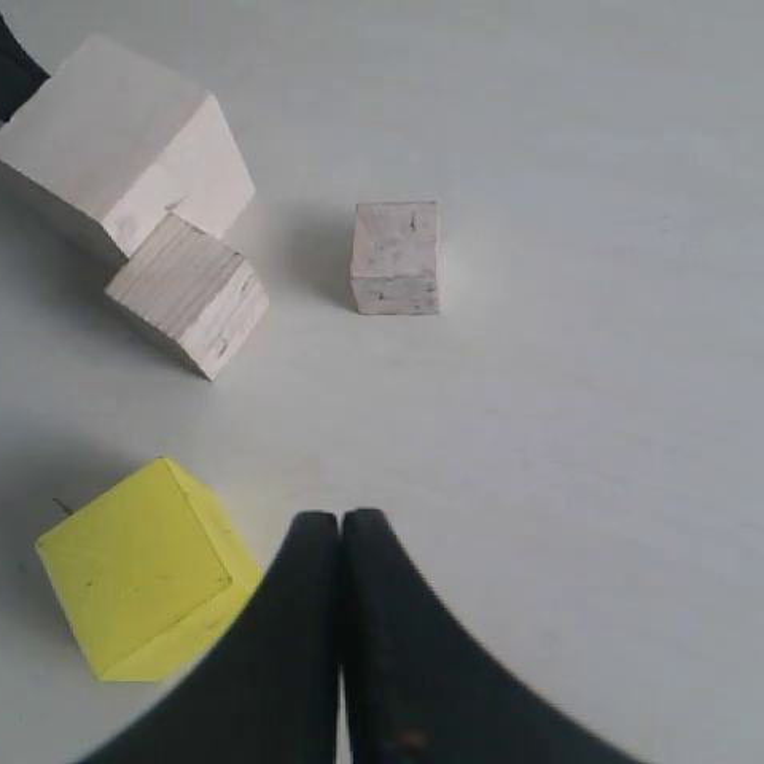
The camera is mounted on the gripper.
(1) If the camera rolled a full turn around its lens axis, which side of the image would the large pale wooden cube at x=118, y=144 be on, right or left?
Solution: Left
(2) If we keep only the pixel columns to the left of the small pale wooden cube at x=393, y=266's center, is the yellow cube at x=150, y=569's center kept?
Solution: Yes
(3) Splitting the image down the middle and listing items per half, on which half's list, left or right, does the yellow cube at x=150, y=569 appear?
Solution: Left
(4) For an arm entering from the left edge of the camera's view, which of the small pale wooden cube at x=393, y=266 or the large pale wooden cube at x=118, y=144 is first in line?
Solution: The large pale wooden cube
(5) Suppose the wrist-camera picture is spun 180 degrees. Of the small pale wooden cube at x=393, y=266 or the large pale wooden cube at x=118, y=144, which ends up closer to the image's top?
Solution: The small pale wooden cube
